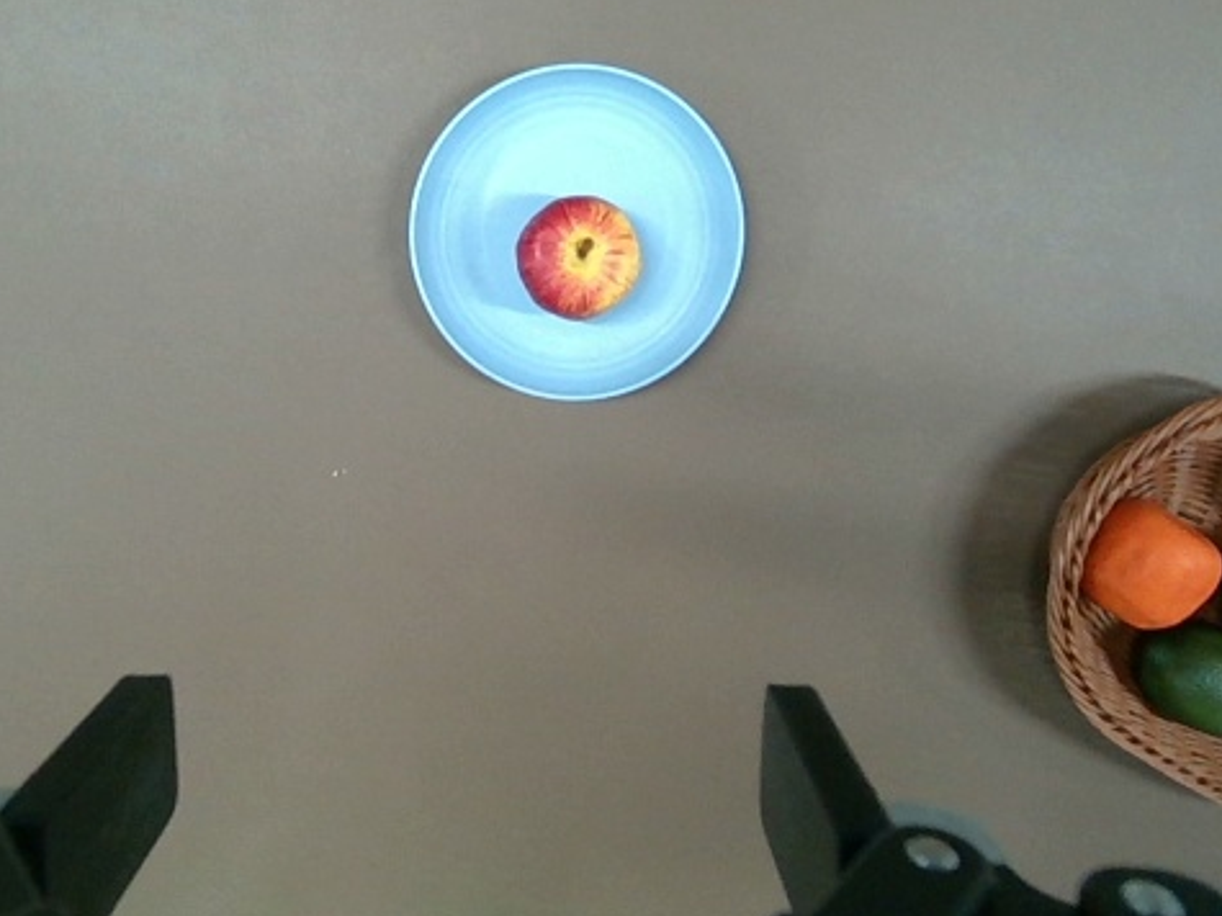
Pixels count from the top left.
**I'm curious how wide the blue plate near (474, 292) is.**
It measures about 20 cm.

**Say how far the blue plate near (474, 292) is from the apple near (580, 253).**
Around 9 cm, point to point.

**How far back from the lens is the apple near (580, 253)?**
About 55 cm.

